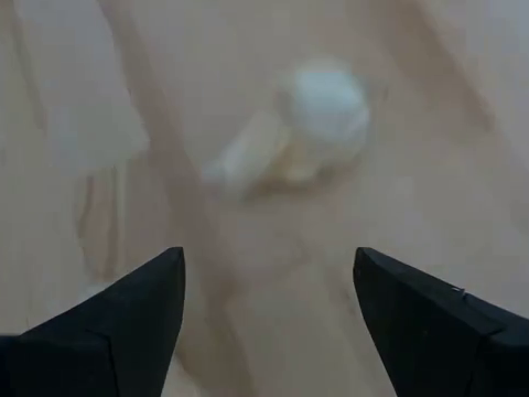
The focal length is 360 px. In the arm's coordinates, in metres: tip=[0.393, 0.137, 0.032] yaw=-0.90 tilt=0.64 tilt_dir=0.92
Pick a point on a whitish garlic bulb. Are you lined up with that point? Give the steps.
Whitish garlic bulb: pixel (301, 137)
Spot straight below the gripper: (283, 269)
Error right in the picture ≈ 0.010 m
Error up in the picture ≈ 0.056 m
Picture right, in the arm's axes = (cos(yaw), sin(yaw)) = (cos(-0.90), sin(-0.90)) = (0.622, -0.783)
Picture up, in the arm's axes = (-sin(yaw), cos(yaw)) = (0.783, 0.622)
Move = error right · picture right + error up · picture up = 0.010 · (0.622, -0.783) + 0.056 · (0.783, 0.622) = (0.050, 0.027) m
New position = tip + move = (0.393, 0.137) + (0.050, 0.027) = (0.443, 0.164) m
Distance to move = √(0.050² + 0.027²) = 0.057 m
Lined up (within 0.02 m)? 0.057 ≥ 0.02, so no
